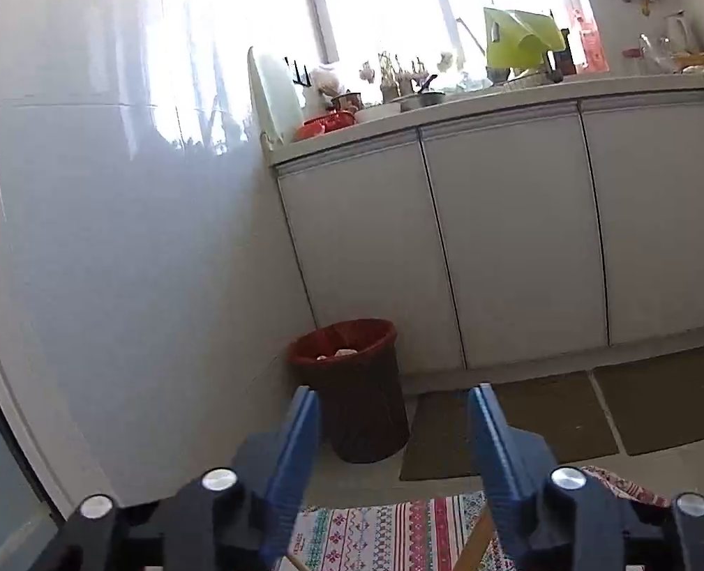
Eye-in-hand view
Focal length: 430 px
Prompt: Judge whether the surface at (x=522, y=272) lies more than 70 cm away from the camera.
Response: Yep

Prompt: Report the depth value at the surface at (x=584, y=70). Answer in centimeters. Reply in plain English.
Response: Close to 128.6 cm.

Prompt: The surface at (x=409, y=393): less than 200 cm from camera?
Response: Yep

Prompt: Given the surface at (x=32, y=299) and the surface at (x=541, y=48), return the one closer to the camera. Reply in plain English.
Response: The closer one is the surface at (x=32, y=299).

